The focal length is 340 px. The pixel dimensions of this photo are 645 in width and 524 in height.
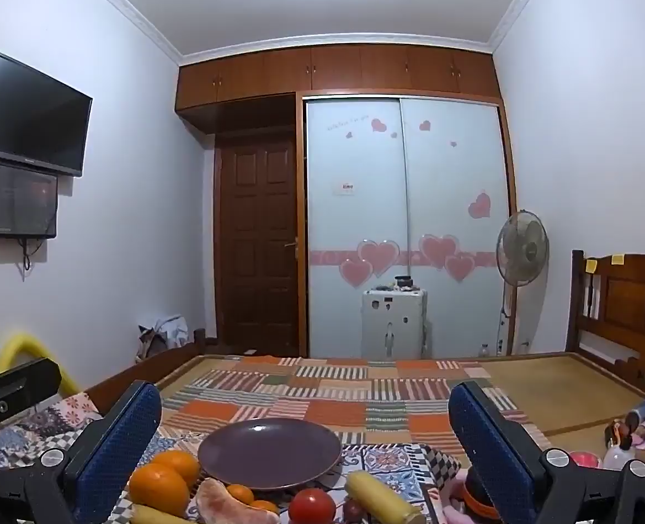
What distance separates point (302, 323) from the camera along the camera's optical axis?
2312 mm

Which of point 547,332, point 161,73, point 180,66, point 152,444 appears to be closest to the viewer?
point 152,444

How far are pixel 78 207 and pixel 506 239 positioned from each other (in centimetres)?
227.7

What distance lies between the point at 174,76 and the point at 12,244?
2005 millimetres

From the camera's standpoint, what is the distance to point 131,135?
6.121 feet

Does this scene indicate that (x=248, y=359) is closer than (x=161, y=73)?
Yes

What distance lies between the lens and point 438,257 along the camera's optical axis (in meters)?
2.240

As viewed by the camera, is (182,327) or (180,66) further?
(180,66)

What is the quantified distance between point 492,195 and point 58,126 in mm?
2630

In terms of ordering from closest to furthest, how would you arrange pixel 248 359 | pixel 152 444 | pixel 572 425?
1. pixel 152 444
2. pixel 572 425
3. pixel 248 359

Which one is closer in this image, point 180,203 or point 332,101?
point 332,101

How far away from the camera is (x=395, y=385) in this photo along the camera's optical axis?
1.162 meters

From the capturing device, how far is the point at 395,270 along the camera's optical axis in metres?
2.282

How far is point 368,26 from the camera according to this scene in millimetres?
2133

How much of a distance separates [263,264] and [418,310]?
5.095 feet

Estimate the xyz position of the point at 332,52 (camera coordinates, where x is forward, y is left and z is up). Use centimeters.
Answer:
(228.8, -9.7, 162.9)

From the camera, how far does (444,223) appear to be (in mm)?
2236

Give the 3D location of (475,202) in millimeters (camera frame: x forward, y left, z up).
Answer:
(2209, -1072, 432)

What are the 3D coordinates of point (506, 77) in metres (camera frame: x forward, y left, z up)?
(1.995, -1.371, 1.389)

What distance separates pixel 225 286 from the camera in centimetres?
302.2

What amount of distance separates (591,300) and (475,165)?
129.7cm

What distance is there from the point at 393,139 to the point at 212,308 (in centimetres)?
213.8

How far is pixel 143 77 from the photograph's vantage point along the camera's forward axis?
1.908m
